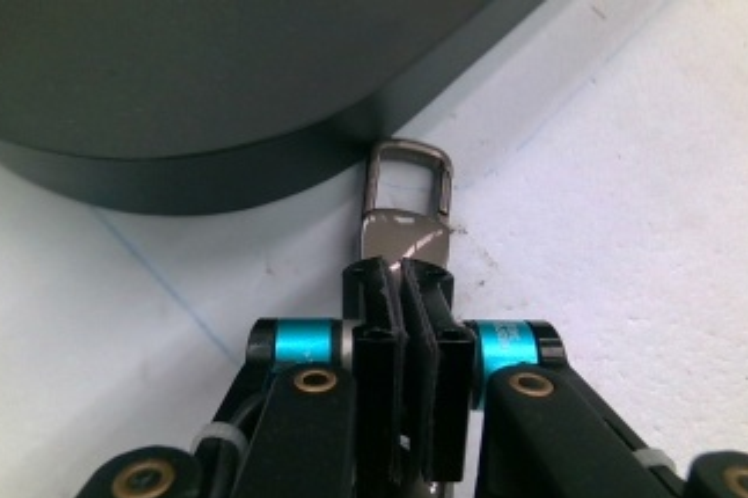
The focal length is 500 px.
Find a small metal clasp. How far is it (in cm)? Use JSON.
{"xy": [406, 225], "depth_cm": 10.3}
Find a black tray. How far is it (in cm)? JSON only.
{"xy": [156, 105], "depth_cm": 12.7}
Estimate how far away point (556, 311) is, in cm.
12.4
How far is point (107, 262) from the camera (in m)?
0.119
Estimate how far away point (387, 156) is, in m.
0.129
